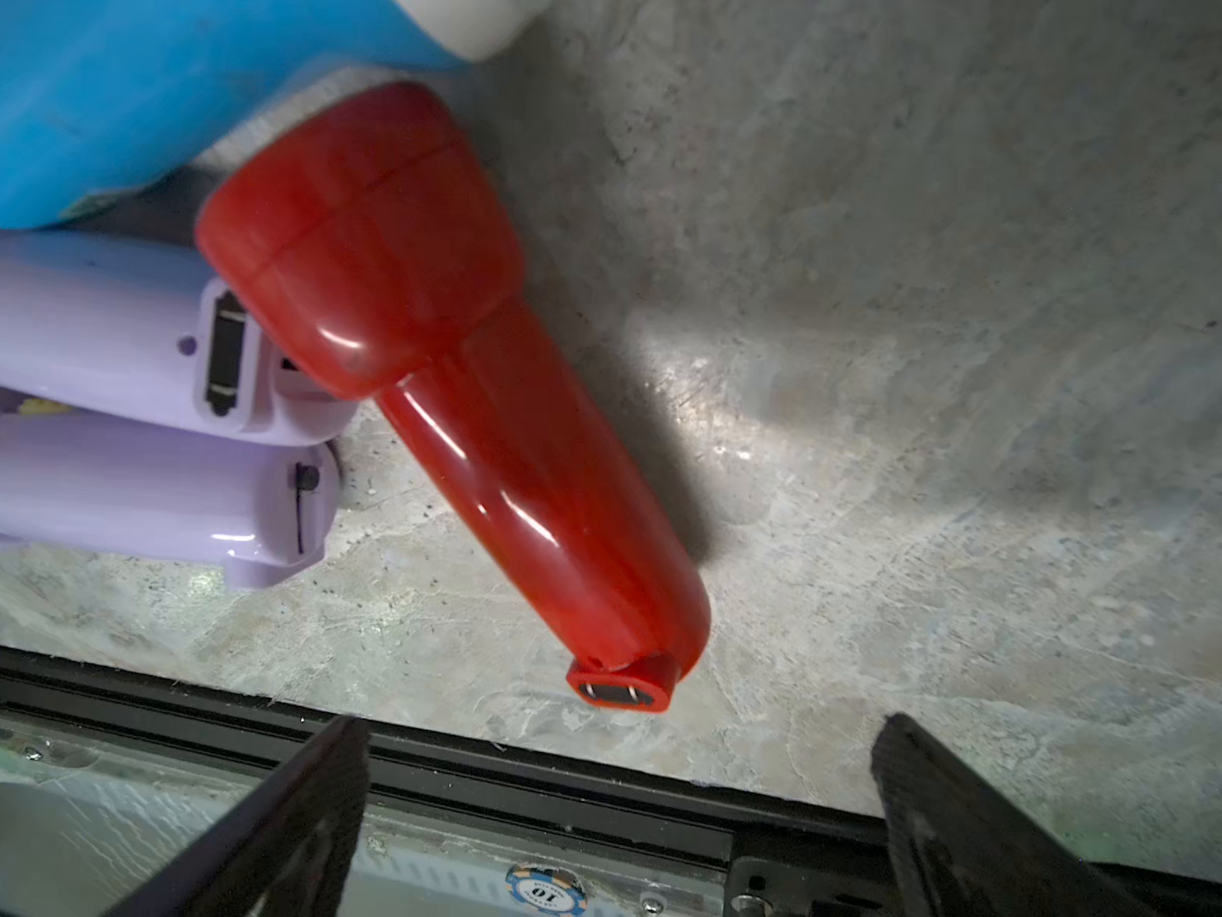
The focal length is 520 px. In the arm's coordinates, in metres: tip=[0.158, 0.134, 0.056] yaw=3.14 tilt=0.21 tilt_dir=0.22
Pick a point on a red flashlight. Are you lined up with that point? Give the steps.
Red flashlight: pixel (467, 395)
Spot straight below the gripper: (631, 658)
Gap right in the image ≈ -0.031 m
Gap up in the image ≈ 0.054 m
Image right, in the arm's axes = (cos(yaw), sin(yaw)) = (cos(3.14), sin(3.14)) = (-1.000, 0.002)
Image up, in the arm's axes = (-sin(yaw), cos(yaw)) = (-0.002, -1.000)
Move = gap right * image right + gap up * image up = -0.031 * (-1.000, 0.002) + 0.054 * (-0.002, -1.000) = (0.031, -0.054) m
New position = tip + move = (0.158, 0.134) + (0.031, -0.054) = (0.189, 0.080) m
Length of the move = sqrt(0.031^2 + (-0.054)^2) = 0.062 m
Lined up (within 0.02 m)? 0.062 >= 0.02, so no
